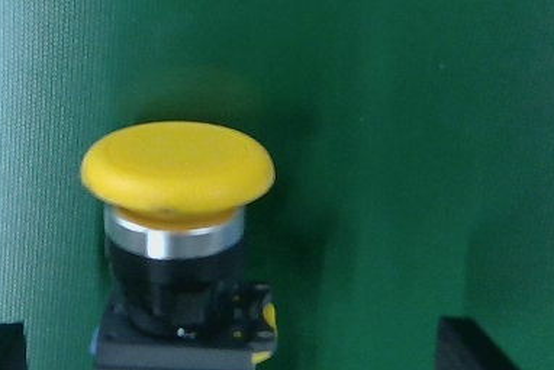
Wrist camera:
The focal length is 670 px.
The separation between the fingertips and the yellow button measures 2 inches.
